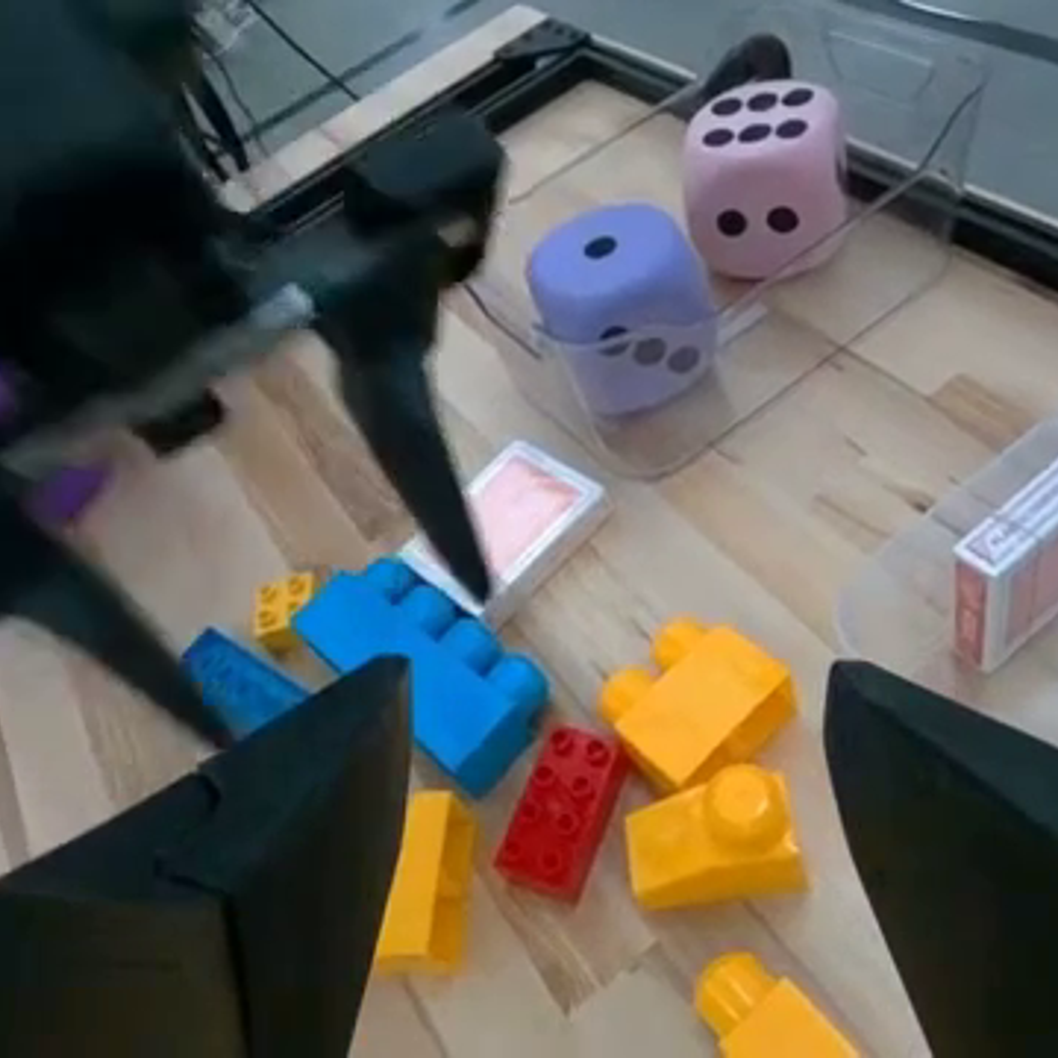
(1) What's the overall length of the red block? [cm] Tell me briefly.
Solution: Around 6.5 centimeters, longest side.
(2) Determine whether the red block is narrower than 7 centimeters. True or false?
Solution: true
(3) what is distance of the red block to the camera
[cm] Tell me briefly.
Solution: 38.1 centimeters.
